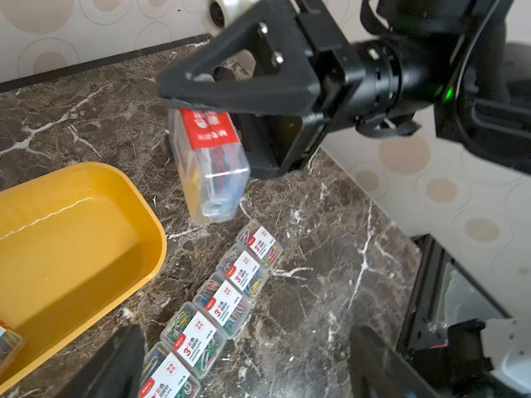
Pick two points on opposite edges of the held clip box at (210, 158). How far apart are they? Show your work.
Actual size ≈ 5.7 cm
Opposite edges: (197, 111), (227, 220)
Apparent size = √((227 − 197)² + (220 − 111)²) = 113 px
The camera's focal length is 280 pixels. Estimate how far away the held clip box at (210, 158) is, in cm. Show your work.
Depth = focal length × actual size ÷ apparent size = 280 × 5.7 ÷ 113 = 14.1 cm
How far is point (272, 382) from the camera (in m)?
0.377
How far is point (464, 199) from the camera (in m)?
0.609
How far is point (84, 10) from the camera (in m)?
0.486
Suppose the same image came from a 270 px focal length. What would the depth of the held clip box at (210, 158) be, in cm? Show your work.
Depth = focal length × actual size ÷ apparent size = 270 × 5.7 ÷ 113 = 13.6 cm
